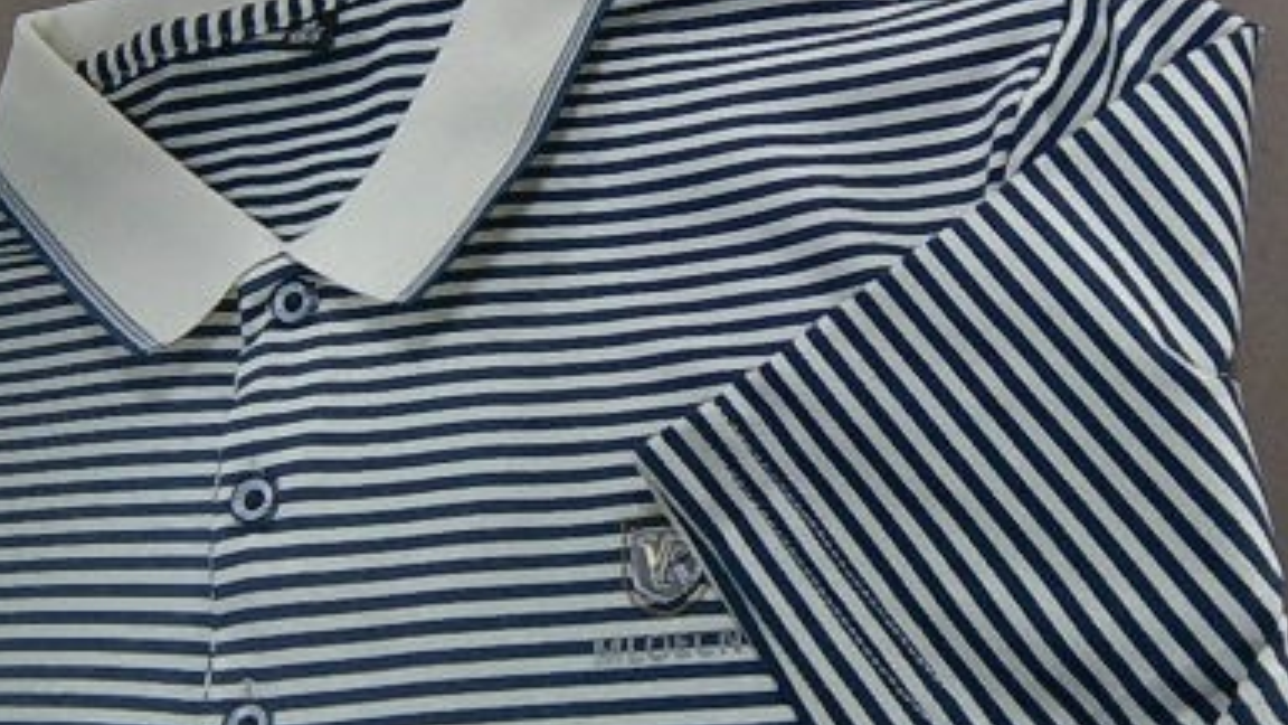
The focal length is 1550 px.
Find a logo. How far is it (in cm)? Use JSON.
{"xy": [665, 568], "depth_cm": 32.1}
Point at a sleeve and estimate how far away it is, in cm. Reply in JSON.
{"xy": [977, 508], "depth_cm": 30.2}
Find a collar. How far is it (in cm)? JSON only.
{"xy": [142, 239], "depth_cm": 39.4}
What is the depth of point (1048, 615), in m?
0.288
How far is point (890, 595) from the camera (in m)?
0.303
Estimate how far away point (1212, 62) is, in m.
0.319
